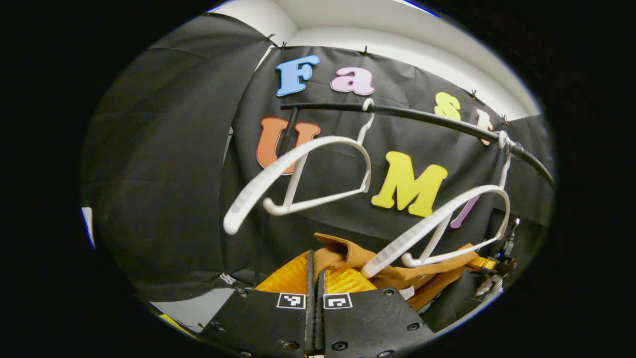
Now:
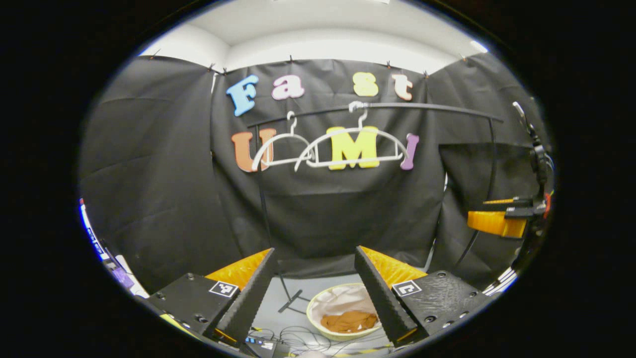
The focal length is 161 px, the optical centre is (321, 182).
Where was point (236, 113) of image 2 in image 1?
[279, 93]
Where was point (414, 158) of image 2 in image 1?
[465, 218]
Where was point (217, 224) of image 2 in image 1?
[205, 218]
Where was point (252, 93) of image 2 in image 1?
[306, 75]
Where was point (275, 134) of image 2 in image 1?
[319, 133]
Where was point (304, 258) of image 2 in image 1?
hidden
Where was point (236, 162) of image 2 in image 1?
[256, 153]
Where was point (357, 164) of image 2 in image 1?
[406, 207]
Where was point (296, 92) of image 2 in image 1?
[363, 89]
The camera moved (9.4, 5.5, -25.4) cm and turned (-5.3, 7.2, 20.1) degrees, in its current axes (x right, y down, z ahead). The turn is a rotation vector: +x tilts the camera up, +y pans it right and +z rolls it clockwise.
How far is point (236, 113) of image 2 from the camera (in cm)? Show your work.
Match in image 1: (279, 93)
Lens distortion: too large to triangulate
Depth ≈ 84.0 cm
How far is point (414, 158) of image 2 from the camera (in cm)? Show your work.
Match in image 1: (465, 218)
Lens distortion: too large to triangulate
Depth ≈ 90.7 cm
